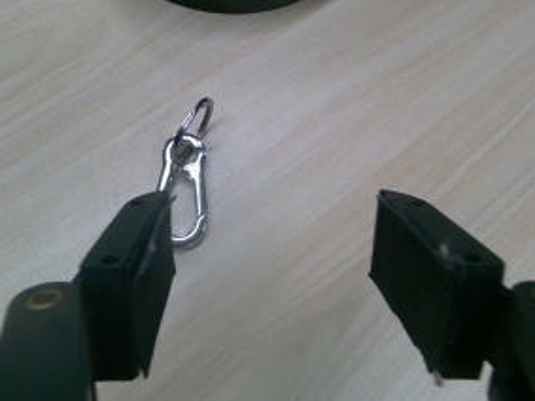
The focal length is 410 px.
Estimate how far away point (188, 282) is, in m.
0.166
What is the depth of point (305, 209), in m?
0.179
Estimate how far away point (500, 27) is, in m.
0.219
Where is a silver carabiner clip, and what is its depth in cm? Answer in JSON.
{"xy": [182, 152], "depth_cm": 17.9}
